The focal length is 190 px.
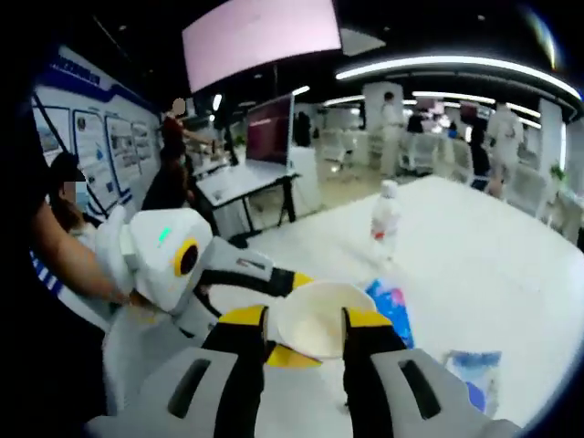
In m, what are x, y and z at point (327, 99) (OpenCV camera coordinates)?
(0.779, -3.671, 4.954)

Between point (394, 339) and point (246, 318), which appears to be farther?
point (246, 318)

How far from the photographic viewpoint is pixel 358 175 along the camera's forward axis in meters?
3.614

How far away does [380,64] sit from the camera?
3.021 m

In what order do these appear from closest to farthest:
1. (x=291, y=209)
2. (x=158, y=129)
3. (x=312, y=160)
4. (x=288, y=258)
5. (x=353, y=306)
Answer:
(x=353, y=306)
(x=288, y=258)
(x=291, y=209)
(x=312, y=160)
(x=158, y=129)

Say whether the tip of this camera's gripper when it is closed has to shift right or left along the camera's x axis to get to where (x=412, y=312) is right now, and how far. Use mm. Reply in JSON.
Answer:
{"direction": "right", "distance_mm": 185}

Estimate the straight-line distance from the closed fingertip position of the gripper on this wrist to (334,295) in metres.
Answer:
0.024

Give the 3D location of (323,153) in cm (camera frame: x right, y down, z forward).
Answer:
(38.5, -117.8, 318.8)

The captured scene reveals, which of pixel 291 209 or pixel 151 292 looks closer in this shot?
pixel 151 292

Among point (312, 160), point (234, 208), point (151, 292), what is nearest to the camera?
point (151, 292)

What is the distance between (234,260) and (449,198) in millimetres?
841

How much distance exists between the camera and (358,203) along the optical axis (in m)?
0.673

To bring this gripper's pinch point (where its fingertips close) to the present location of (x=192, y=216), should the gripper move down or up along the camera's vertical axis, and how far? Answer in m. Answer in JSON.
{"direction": "up", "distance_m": 0.059}

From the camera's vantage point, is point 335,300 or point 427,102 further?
point 427,102

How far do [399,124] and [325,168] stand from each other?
1.587m

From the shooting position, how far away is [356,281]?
0.363m

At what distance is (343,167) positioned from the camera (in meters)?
3.234

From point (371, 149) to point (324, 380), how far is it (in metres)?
4.090

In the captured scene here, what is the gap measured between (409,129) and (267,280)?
135.86 inches

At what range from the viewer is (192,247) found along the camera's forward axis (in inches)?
4.48

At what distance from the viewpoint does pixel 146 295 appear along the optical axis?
93mm

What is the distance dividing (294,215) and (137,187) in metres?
2.862

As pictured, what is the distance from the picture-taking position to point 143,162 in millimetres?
2342

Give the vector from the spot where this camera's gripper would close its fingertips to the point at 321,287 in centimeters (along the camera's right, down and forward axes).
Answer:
(0.5, -0.3, 1.9)

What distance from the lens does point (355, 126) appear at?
499.5cm

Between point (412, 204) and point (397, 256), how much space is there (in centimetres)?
31.8

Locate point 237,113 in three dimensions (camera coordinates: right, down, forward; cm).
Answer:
(-156.5, -267.1, 404.8)
